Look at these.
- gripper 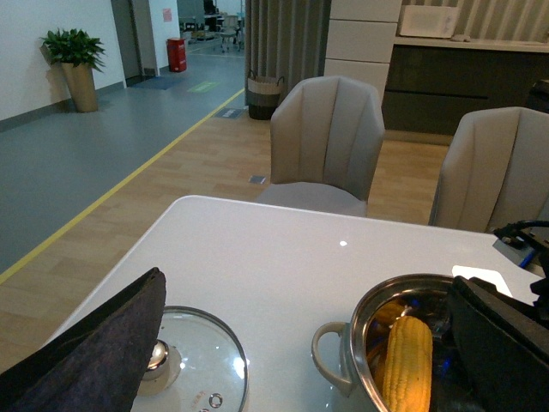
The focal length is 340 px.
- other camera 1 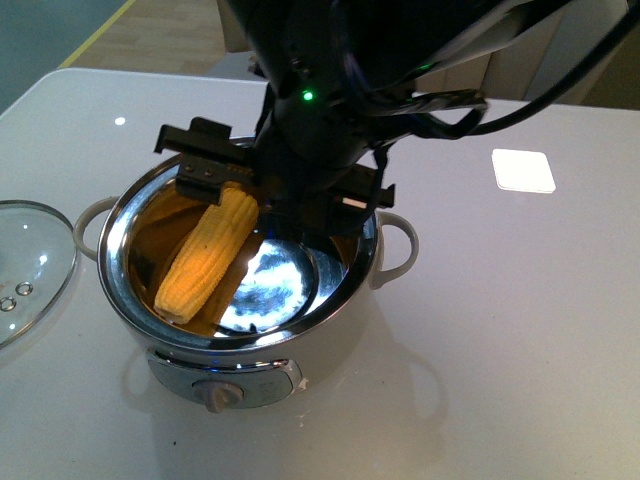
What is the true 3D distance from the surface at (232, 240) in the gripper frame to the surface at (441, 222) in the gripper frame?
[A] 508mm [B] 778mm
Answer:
B
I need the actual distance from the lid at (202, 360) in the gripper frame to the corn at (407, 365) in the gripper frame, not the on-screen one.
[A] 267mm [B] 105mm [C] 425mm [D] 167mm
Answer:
A
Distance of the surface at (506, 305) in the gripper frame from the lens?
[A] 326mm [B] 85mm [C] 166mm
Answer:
B
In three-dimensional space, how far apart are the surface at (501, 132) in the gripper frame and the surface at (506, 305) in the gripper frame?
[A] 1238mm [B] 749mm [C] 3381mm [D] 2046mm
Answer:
A
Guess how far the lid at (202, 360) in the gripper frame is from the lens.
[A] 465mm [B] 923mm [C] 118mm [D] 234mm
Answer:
A
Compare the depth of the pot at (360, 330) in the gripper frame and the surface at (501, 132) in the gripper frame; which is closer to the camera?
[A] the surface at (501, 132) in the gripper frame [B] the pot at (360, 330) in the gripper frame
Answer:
B
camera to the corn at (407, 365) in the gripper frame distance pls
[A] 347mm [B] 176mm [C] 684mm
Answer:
A
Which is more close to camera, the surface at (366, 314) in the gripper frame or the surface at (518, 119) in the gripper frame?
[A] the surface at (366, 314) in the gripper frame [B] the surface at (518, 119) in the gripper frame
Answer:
A
